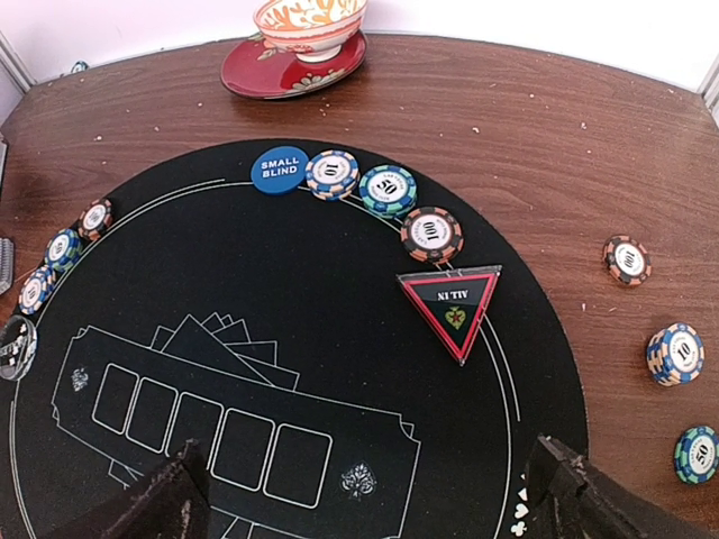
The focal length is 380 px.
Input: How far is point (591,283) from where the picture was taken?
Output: ~0.236m.
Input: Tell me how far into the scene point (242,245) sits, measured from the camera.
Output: ~0.267m.
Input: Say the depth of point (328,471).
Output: ~0.196m.
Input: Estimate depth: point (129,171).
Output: ~0.321m.
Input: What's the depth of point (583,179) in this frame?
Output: ~0.277m.
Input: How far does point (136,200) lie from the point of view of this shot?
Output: ~0.298m.
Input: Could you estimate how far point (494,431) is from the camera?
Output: ~0.198m.
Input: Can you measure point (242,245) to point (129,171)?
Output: ~0.174m.
